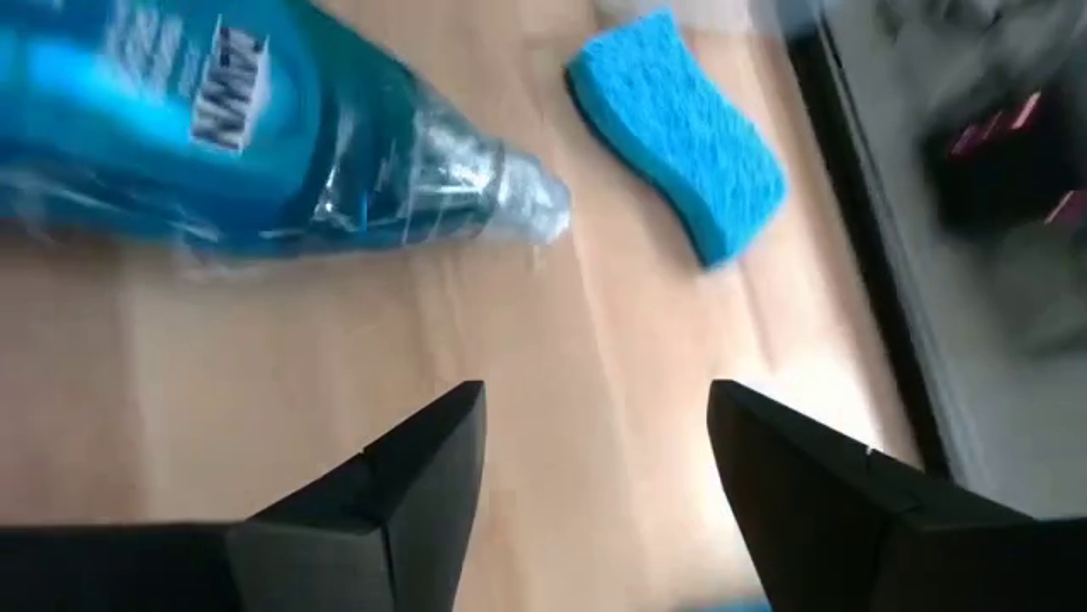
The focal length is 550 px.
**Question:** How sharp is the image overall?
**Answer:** Rather blurry, especially toward the edges

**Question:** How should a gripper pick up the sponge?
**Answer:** Close gently on its two long sides, since it is soft and squashes easily.

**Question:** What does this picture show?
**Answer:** A dark two-fingered gripper is over a light wood-look surface where a blue bottle lies on its side near a bright blue sponge.

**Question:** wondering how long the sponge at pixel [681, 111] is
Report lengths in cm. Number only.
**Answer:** 10.7

